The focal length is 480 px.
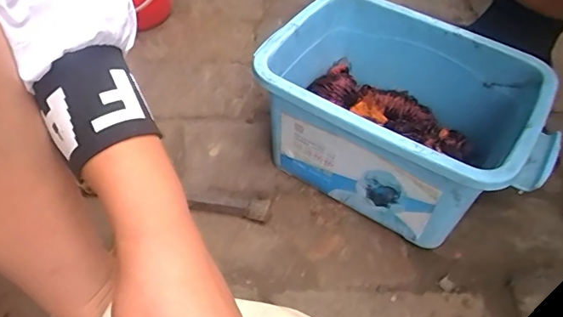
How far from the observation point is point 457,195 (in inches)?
16.95

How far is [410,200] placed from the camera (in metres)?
0.473

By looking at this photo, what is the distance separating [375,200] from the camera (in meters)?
0.508

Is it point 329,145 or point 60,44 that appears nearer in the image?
point 60,44

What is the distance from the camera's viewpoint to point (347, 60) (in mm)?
606

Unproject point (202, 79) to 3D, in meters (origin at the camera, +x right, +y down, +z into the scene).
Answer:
(-0.116, -0.116, 0.704)

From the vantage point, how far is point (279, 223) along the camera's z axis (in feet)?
1.790

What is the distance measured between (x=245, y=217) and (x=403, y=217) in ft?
0.556

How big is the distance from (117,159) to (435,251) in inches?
15.14

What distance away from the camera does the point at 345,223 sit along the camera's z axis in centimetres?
54.9

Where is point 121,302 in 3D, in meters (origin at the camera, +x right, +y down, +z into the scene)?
(-0.081, 0.073, 0.244)

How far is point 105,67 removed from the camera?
0.876 feet

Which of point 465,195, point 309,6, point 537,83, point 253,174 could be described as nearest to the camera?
point 465,195

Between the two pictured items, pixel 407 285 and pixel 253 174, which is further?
pixel 253 174

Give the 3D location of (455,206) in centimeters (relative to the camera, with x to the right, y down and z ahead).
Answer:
(15.9, 4.4, 44.7)

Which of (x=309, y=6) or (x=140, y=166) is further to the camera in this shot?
(x=309, y=6)

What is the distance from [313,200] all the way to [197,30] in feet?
1.273

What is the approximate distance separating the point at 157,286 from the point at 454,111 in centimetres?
43.2

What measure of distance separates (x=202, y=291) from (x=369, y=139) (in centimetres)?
22.9

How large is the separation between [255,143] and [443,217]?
0.811ft

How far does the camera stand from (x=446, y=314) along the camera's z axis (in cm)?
48.3

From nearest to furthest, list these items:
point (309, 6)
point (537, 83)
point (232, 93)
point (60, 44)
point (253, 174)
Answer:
point (60, 44), point (537, 83), point (309, 6), point (253, 174), point (232, 93)

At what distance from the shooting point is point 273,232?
21.18 inches
